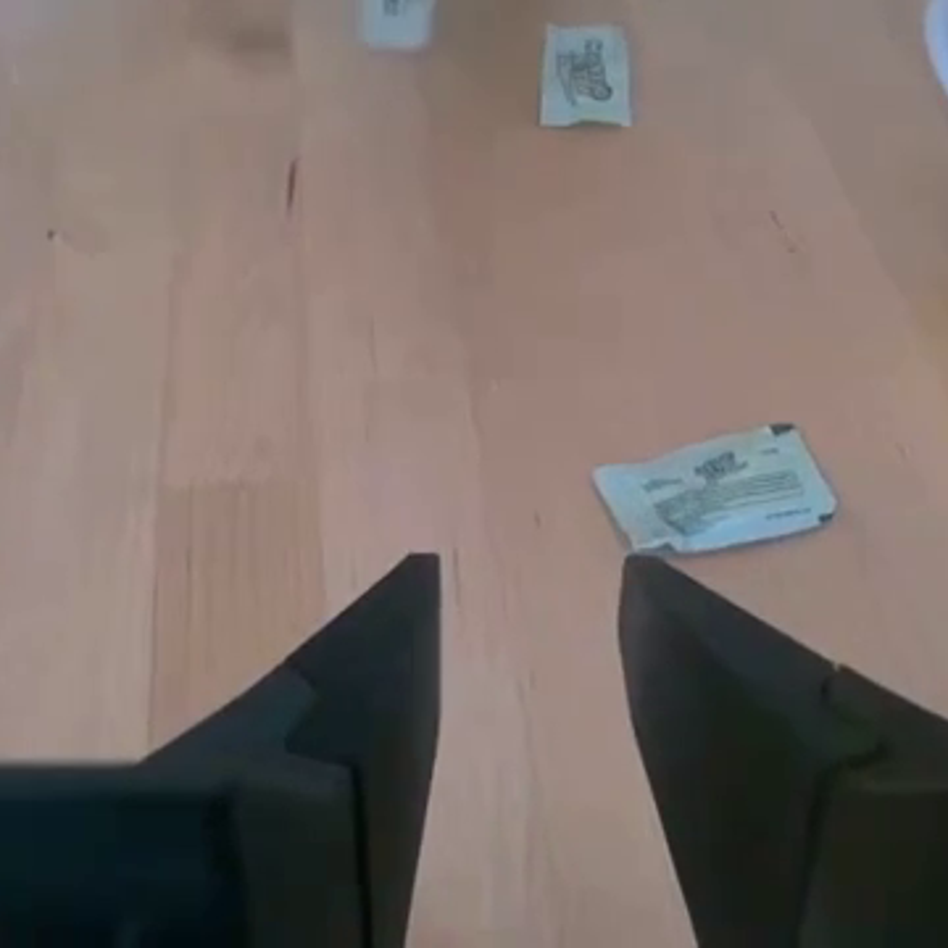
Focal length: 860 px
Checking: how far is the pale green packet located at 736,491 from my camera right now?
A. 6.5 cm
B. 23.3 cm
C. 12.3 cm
B.
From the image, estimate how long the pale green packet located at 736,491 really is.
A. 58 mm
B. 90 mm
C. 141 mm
A.
